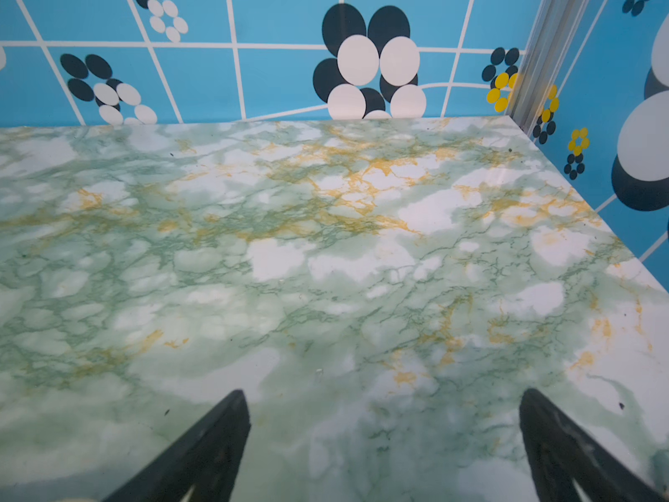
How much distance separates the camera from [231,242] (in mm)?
253

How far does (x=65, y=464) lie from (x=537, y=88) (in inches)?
21.91

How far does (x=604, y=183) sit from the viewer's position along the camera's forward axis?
28.0 centimetres

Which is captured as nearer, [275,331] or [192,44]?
[275,331]

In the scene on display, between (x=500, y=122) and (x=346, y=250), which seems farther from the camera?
(x=500, y=122)

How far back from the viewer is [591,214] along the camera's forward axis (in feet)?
0.777

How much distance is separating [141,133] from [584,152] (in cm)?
54.1

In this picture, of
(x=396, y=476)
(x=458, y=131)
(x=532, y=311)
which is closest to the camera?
(x=396, y=476)

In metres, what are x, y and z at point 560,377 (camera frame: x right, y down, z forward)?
(0.141, 0.075, 0.156)

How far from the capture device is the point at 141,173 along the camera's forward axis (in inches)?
12.69

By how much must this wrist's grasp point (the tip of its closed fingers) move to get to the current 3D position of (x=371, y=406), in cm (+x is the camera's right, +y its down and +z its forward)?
(0.7, 3.6, 6.8)

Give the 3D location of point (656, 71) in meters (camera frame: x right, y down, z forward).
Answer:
(0.309, -0.163, 0.217)

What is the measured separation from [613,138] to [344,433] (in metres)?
0.389

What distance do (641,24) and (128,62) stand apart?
572 millimetres

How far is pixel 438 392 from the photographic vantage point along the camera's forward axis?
161 mm

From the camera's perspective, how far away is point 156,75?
0.394m

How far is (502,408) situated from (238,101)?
0.443 metres

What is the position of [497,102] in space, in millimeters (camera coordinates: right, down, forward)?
(252, -216, 395)

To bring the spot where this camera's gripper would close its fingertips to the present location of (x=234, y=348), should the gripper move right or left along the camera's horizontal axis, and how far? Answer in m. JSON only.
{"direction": "left", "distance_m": 0.077}

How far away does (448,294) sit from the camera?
0.658 ft

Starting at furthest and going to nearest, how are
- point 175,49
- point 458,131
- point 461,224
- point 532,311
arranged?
point 175,49, point 458,131, point 461,224, point 532,311

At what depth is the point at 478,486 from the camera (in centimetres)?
13.3

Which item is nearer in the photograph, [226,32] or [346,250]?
[346,250]

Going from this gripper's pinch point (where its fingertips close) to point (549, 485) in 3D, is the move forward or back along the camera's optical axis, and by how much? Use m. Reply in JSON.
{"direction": "back", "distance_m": 0.023}

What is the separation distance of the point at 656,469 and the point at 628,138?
294 mm

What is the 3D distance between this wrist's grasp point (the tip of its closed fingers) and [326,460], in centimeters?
7.9

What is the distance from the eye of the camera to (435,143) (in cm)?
33.0
